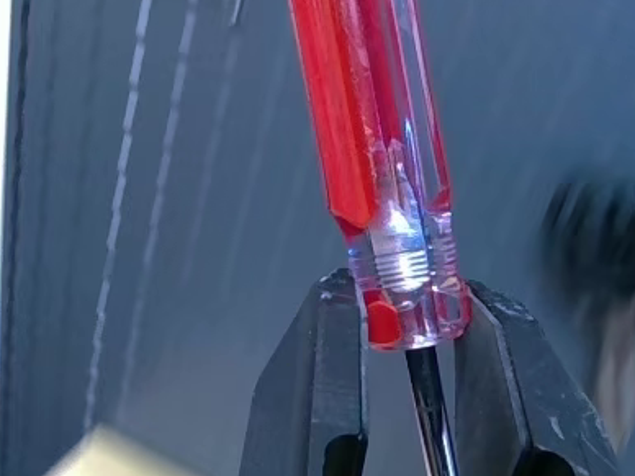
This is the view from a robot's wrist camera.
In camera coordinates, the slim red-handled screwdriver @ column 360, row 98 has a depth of 11 centimetres.
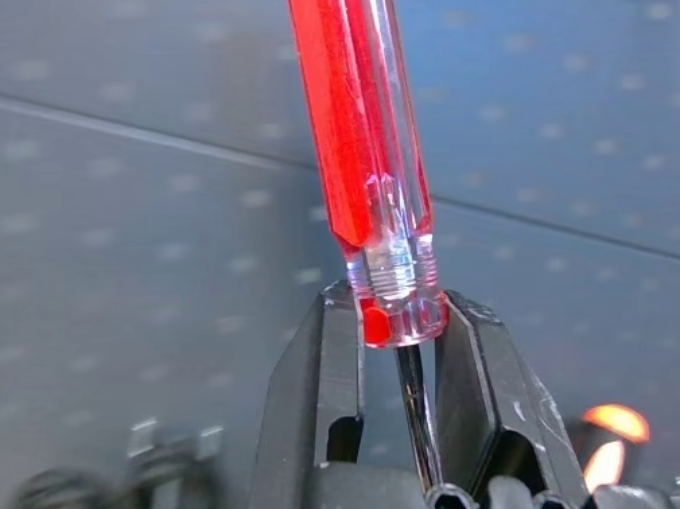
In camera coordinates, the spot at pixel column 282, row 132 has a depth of 19 centimetres.
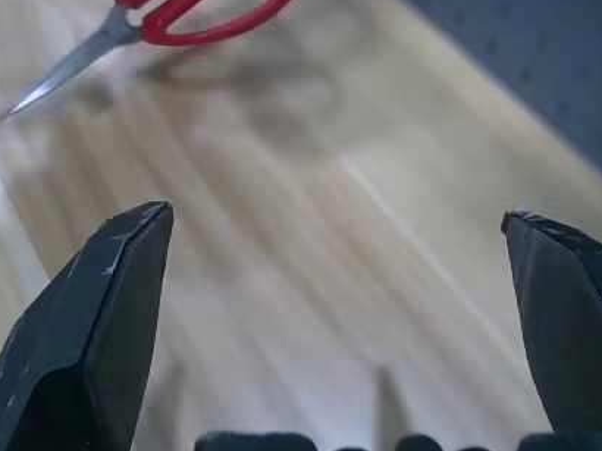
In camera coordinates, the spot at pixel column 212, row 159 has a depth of 27 centimetres.
